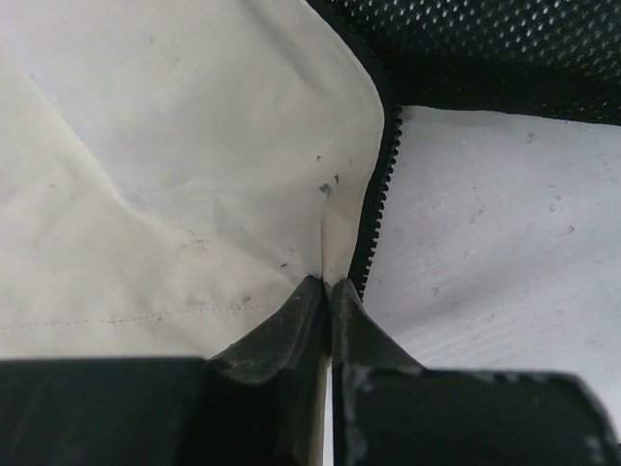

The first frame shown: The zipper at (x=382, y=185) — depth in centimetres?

Approximately 13 cm

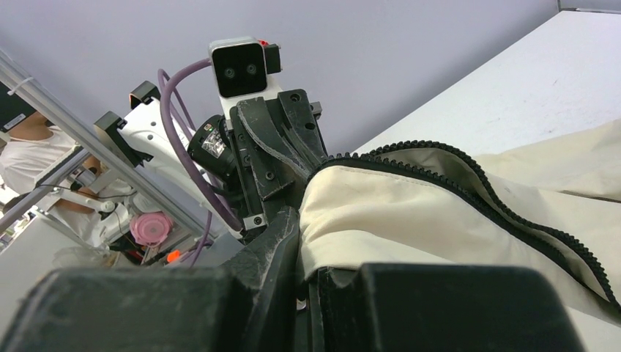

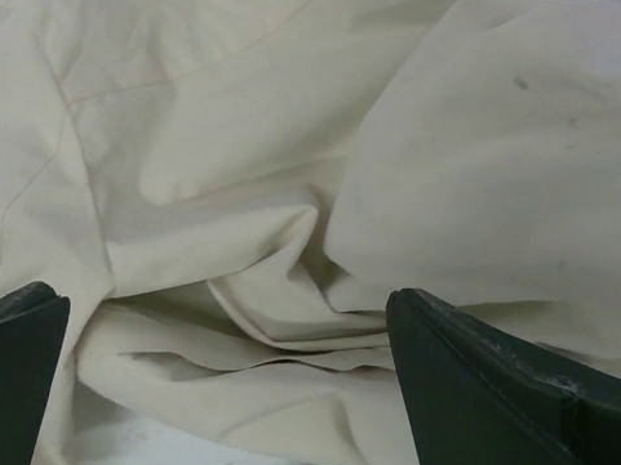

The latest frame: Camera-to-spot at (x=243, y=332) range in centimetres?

Approximately 32 cm

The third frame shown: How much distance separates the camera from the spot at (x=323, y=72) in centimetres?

Approximately 36 cm

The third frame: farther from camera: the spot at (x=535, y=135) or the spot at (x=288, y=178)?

The spot at (x=288, y=178)

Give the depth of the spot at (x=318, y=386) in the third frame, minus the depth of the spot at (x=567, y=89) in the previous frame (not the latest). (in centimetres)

-30 cm

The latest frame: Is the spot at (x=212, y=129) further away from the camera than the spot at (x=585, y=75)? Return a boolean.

True

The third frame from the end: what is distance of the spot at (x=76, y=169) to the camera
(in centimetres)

Approximately 14 cm

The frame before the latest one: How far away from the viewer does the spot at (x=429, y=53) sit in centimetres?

Approximately 75 cm

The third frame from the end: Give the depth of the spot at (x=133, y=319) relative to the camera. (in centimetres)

Approximately 16 cm

